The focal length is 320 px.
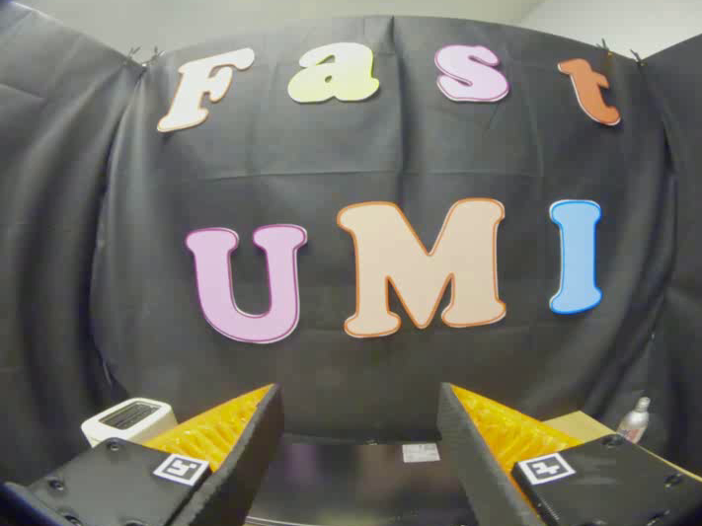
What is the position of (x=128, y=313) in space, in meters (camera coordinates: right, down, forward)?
(-0.592, 0.153, 0.703)

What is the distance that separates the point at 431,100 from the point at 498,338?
67.3 centimetres

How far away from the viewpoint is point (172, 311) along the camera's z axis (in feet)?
2.294

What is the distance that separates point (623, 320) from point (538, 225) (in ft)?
1.374

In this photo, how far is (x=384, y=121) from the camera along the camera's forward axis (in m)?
0.685

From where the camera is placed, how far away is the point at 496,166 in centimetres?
66.9

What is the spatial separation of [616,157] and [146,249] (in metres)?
1.328

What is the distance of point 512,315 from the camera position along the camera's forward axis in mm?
670

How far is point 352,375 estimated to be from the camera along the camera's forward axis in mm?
678

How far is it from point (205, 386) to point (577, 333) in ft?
3.098

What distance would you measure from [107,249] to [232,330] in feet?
1.526

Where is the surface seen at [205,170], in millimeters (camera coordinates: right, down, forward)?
(-360, -260, 712)

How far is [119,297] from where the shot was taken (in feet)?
2.319

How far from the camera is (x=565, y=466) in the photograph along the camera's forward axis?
5.4cm

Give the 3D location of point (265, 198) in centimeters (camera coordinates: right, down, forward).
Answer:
(-19.3, -16.4, 69.5)

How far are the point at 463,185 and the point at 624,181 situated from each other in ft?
1.754

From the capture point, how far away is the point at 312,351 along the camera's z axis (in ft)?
2.234

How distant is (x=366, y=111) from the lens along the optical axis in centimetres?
69.1
